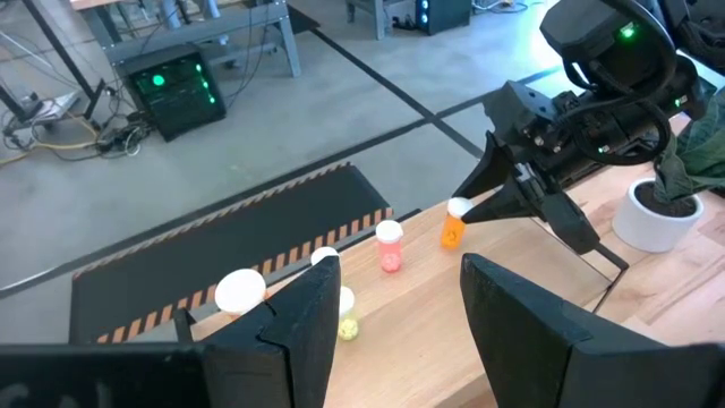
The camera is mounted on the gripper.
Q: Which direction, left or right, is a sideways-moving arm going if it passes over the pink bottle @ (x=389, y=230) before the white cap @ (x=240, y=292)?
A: Left.
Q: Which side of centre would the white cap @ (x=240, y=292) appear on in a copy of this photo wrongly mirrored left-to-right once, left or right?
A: Right.
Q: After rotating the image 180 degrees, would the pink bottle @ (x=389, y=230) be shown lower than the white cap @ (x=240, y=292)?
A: Yes.
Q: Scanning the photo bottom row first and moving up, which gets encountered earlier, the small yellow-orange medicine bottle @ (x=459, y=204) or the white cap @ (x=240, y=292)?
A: The white cap.
